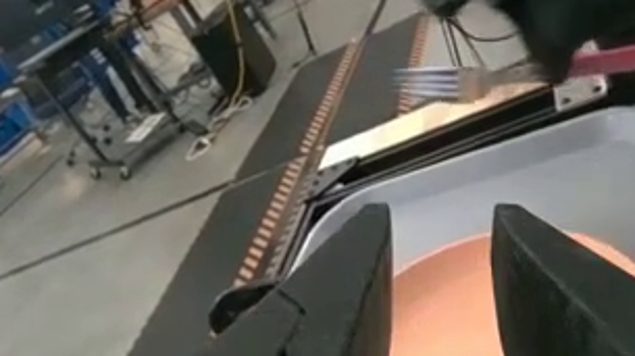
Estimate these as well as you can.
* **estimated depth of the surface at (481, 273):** 0.50 m.
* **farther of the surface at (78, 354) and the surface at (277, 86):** The surface at (277, 86).
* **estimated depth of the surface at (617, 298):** 0.07 m.
